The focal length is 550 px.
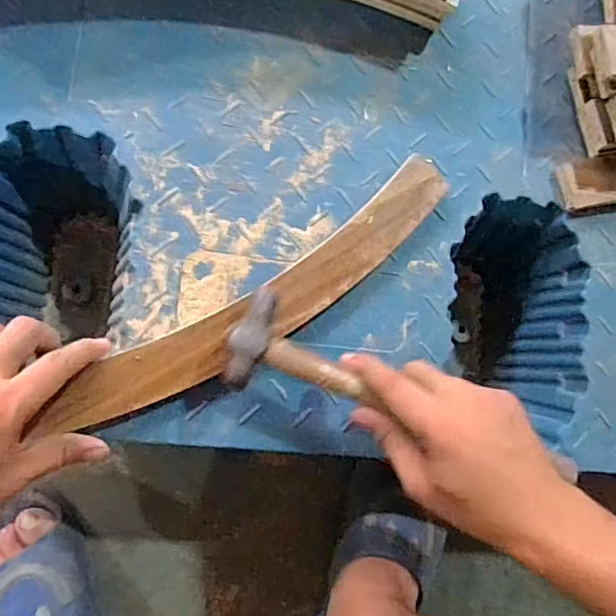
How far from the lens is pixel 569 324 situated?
533mm

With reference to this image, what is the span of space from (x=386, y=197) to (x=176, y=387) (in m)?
0.238

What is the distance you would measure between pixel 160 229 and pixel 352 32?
0.848ft

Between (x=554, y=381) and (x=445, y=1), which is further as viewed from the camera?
(x=554, y=381)

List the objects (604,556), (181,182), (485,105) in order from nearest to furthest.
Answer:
1. (604,556)
2. (181,182)
3. (485,105)

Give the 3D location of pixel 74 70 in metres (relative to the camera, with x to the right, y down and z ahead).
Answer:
(-0.198, -0.201, 0.468)

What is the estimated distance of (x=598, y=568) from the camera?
1.077 ft

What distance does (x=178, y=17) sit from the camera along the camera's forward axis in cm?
49.5

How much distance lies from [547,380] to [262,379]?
0.290 meters

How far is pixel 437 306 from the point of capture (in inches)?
19.19

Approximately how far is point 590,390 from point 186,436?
0.366 meters

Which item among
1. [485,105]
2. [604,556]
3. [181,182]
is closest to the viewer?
[604,556]

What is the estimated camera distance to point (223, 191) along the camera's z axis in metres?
0.470

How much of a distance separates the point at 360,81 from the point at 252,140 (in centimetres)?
11.6

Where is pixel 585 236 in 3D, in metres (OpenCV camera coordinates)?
(0.267, -0.069, 0.528)

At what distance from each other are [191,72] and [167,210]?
0.129m

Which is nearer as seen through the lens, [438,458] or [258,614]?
[438,458]

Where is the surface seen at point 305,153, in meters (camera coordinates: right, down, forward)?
(-0.002, -0.136, 0.486)

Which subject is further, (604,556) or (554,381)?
(554,381)

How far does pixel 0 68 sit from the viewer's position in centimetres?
45.1

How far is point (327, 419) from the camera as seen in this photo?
1.501ft

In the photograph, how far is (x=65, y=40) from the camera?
1.537ft

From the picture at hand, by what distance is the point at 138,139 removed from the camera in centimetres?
46.3
